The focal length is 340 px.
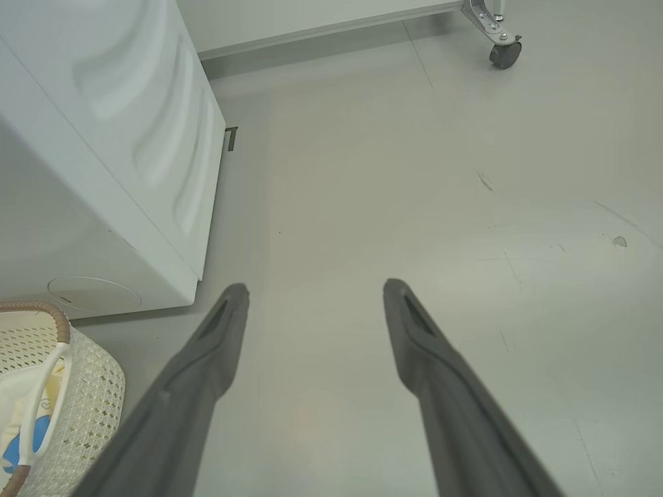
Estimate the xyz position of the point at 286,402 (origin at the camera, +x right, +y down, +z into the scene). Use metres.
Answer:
(-0.052, 0.182, 0.399)

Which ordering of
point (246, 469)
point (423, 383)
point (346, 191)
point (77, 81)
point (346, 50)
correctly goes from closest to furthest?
point (423, 383) → point (77, 81) → point (246, 469) → point (346, 191) → point (346, 50)

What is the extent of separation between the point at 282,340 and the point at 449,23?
0.896 metres

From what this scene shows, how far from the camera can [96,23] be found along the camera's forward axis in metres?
0.323

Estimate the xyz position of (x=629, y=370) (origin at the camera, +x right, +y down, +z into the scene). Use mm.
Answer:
(328, 134, 371)

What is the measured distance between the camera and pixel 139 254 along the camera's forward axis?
0.358 metres

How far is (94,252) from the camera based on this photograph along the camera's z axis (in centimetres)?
34.1

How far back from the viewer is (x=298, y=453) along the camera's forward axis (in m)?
0.367

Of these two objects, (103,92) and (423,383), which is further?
(103,92)

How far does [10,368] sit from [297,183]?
0.502 m

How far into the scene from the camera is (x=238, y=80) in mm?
854

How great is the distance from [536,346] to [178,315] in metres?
0.468

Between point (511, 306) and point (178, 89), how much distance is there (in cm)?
55.8

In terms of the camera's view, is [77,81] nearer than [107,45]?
Yes

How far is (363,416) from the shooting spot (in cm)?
38.0

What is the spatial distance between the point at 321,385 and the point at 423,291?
0.591ft

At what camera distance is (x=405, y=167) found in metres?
0.599

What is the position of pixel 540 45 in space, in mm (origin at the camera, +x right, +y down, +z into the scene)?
(473, -460, 758)

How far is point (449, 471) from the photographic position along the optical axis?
0.202 feet

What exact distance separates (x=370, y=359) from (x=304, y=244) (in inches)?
8.00

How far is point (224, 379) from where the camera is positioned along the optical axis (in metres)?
0.083

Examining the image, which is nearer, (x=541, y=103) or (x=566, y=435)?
(x=566, y=435)

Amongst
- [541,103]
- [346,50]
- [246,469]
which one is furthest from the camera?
[346,50]
